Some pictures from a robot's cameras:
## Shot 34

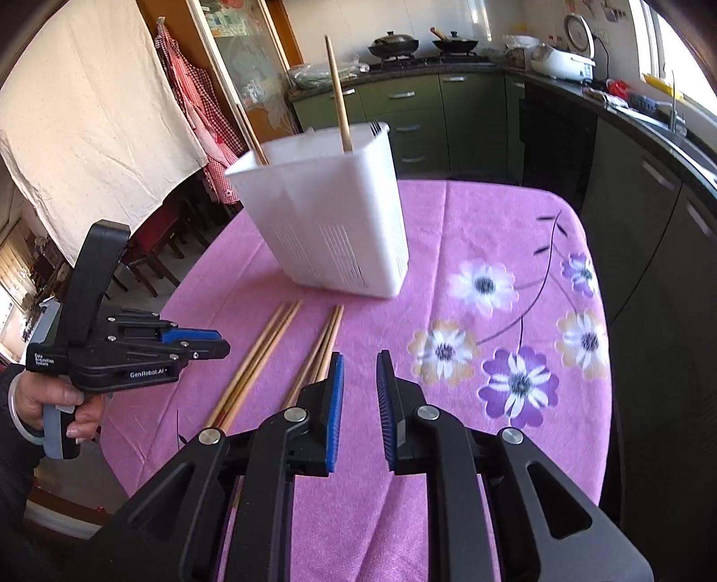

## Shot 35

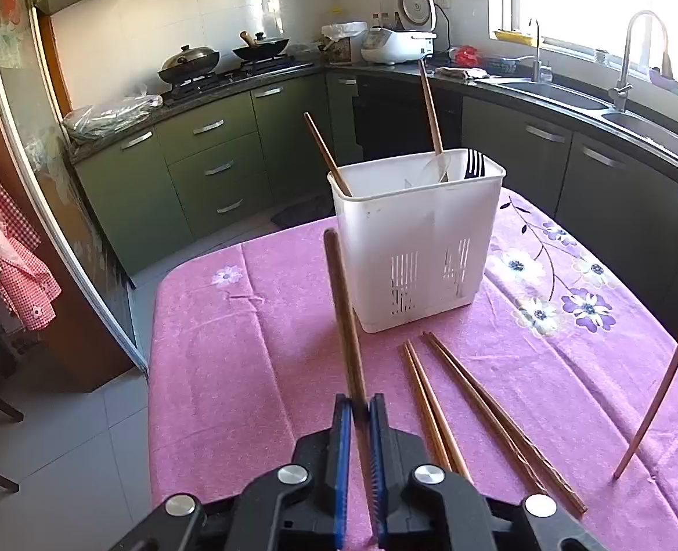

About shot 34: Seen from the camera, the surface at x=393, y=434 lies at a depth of three inches.
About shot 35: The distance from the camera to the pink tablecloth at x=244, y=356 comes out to fourteen inches.
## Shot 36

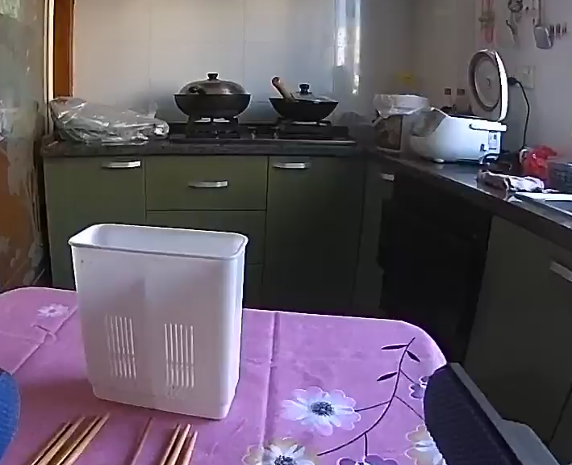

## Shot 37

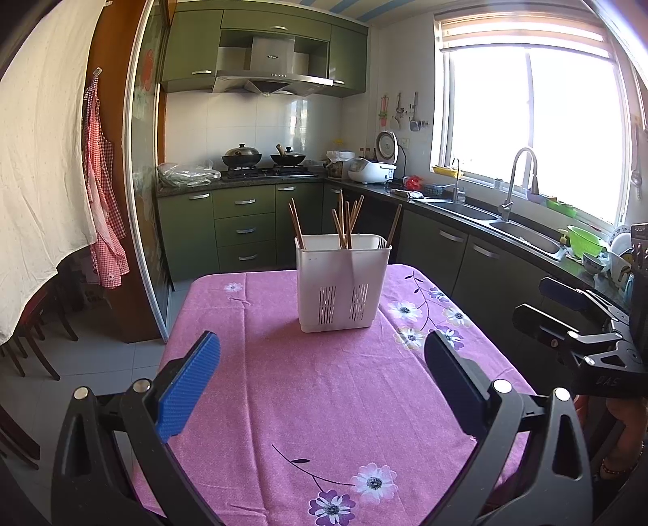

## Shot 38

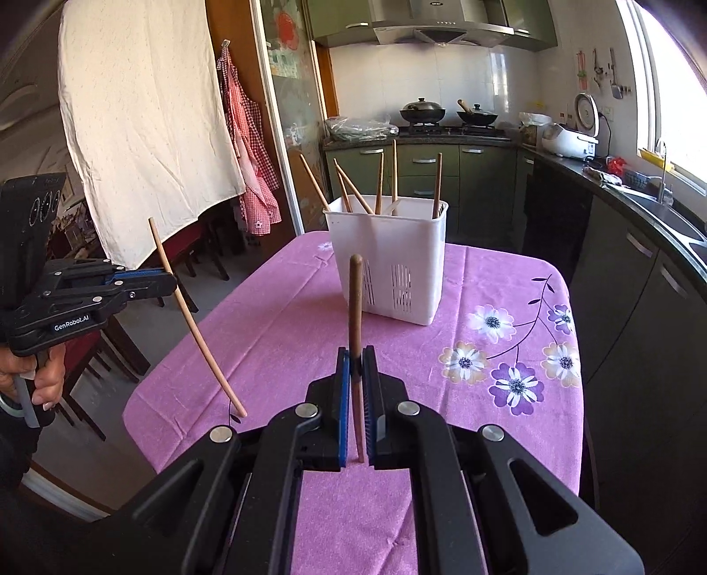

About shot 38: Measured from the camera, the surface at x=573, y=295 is thirty-four inches away.
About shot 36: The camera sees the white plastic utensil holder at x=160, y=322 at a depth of fifteen inches.
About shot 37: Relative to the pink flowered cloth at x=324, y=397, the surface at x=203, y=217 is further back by fifty-one inches.
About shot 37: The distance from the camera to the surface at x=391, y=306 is twenty inches.
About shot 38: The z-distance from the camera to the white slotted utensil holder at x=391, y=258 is twelve inches.
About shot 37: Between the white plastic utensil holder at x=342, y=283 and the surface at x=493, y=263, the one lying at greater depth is the surface at x=493, y=263.
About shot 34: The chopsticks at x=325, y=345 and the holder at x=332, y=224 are four inches apart.
